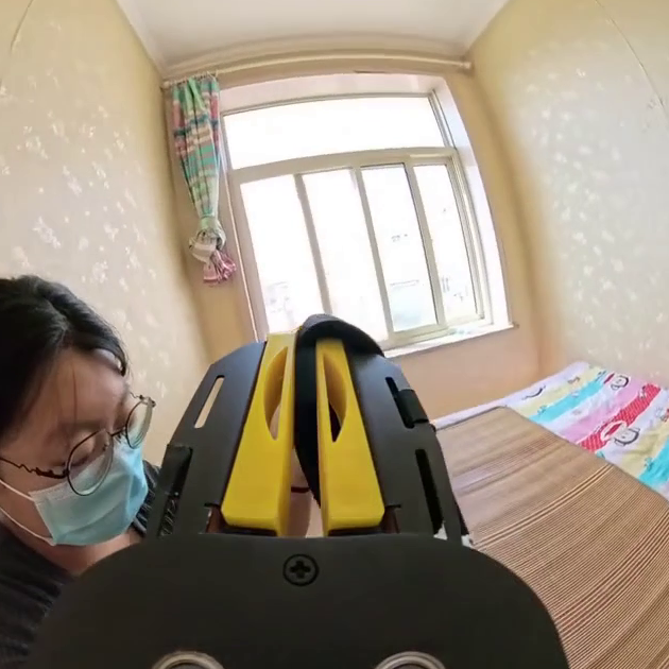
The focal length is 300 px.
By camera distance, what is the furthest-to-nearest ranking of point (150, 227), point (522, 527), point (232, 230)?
point (232, 230)
point (150, 227)
point (522, 527)

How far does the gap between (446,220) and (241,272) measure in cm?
138.6

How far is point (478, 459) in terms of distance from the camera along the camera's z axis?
97.8 cm

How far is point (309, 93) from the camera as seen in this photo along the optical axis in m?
1.638

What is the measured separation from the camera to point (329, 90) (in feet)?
5.380

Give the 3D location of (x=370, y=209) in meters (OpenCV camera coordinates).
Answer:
(0.235, -0.781, 1.785)

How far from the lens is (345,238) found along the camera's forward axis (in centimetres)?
177.4

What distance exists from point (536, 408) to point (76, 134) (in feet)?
6.536

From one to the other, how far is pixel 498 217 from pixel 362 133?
1.046 m

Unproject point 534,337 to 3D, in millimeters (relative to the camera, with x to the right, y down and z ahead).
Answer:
(1363, 11, 1790)

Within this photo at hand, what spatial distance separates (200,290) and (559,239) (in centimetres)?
209.1

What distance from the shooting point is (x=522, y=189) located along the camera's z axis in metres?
1.618

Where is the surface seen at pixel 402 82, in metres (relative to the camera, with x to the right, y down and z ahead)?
(0.528, -1.750, 1.635)

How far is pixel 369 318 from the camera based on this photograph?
5.985 ft

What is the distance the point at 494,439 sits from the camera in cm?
106.7

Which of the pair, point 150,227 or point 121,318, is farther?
point 150,227

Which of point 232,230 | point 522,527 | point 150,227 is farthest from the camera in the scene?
point 232,230

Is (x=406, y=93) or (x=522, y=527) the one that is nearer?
(x=522, y=527)

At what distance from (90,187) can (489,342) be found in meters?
2.062

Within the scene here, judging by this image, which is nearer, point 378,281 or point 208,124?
point 208,124

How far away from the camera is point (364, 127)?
5.767 ft

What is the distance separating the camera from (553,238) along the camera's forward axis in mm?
1495

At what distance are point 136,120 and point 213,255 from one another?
769 mm
